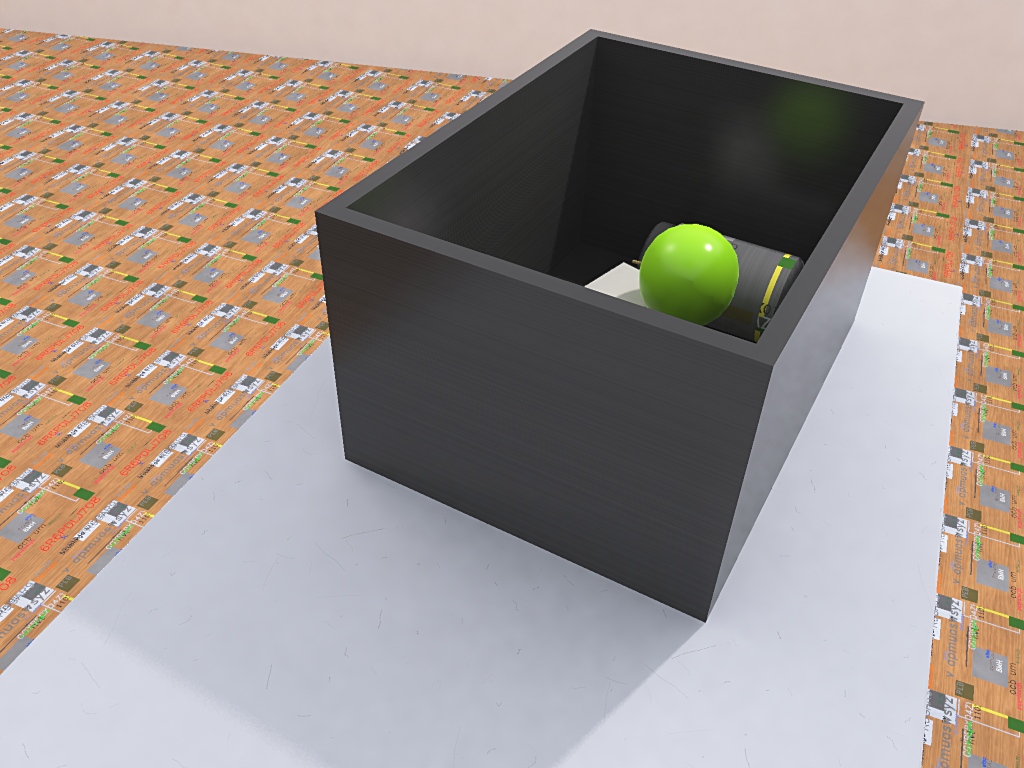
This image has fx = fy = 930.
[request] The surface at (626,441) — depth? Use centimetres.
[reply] 56.5 centimeters
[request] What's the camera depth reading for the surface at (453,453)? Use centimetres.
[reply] 65.8 centimeters
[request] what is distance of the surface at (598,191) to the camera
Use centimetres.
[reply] 93.9 centimeters
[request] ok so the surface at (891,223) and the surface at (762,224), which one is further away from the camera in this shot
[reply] The surface at (891,223)
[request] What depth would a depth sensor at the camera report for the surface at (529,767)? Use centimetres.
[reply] 54.1 centimeters
